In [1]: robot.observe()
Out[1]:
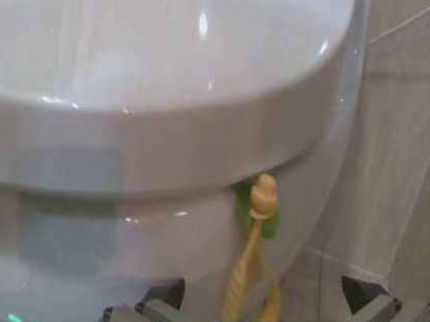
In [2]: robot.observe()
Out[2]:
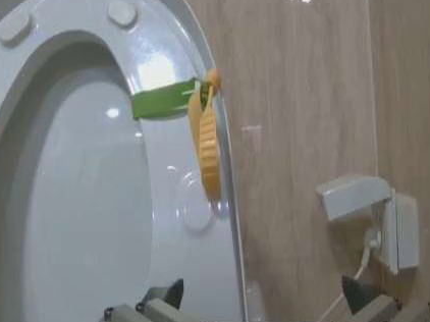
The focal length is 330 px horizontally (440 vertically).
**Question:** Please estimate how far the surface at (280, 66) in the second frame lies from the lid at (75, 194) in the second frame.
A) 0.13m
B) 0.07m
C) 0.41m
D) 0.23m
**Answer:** C)

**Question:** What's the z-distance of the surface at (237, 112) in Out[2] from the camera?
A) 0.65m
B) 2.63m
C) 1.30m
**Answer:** A)

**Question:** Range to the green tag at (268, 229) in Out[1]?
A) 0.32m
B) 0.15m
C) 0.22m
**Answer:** C)

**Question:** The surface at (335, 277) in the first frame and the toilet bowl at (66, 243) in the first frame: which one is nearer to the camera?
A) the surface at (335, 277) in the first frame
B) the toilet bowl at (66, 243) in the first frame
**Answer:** B)

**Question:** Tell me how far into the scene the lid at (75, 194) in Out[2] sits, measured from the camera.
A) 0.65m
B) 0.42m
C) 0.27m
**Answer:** B)

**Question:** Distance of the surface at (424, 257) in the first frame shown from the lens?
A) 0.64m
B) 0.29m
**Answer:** A)

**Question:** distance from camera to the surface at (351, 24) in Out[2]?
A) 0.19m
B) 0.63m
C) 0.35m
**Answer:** B)

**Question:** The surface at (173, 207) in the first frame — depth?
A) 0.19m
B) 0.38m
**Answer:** A)

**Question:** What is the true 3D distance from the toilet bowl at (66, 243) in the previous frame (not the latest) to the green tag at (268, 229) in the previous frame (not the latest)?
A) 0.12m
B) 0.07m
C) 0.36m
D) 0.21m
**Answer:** A)

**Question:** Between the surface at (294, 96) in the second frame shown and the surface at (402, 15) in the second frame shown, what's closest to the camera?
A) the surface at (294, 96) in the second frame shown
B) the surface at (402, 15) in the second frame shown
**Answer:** B)

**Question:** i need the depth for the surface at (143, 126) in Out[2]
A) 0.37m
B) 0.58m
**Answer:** A)

